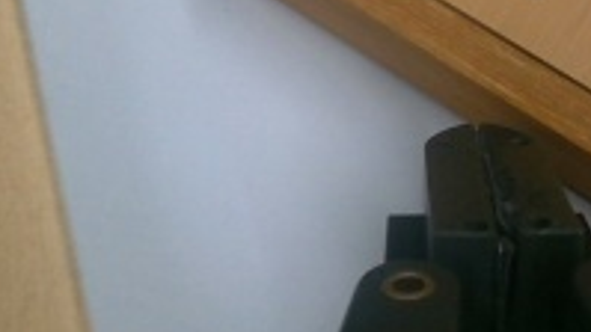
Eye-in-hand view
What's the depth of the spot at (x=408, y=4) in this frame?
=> 11.7 cm
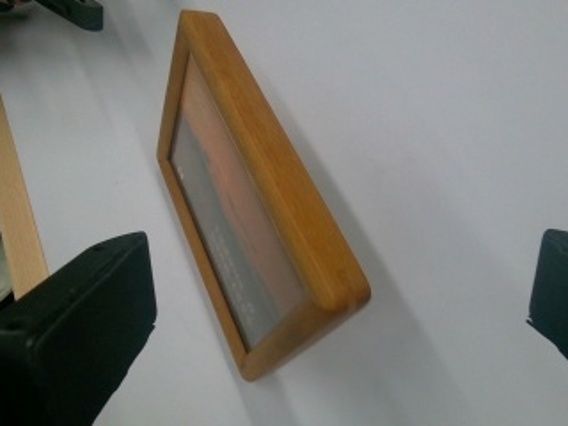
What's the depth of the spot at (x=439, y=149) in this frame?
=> 29.2 cm
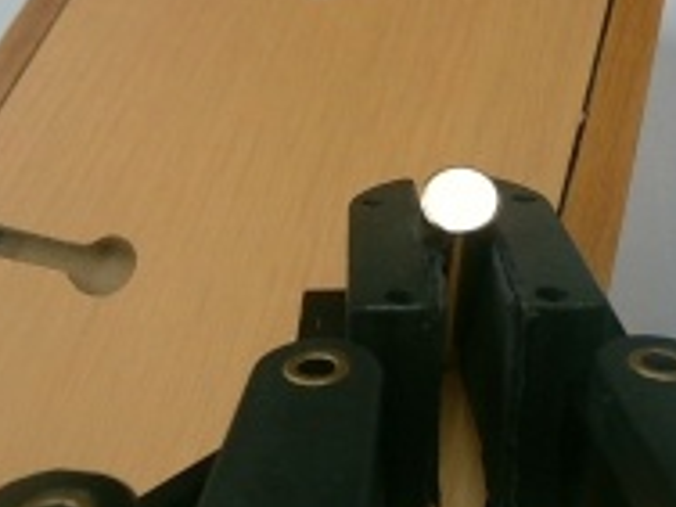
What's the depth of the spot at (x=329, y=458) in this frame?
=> 6.2 cm
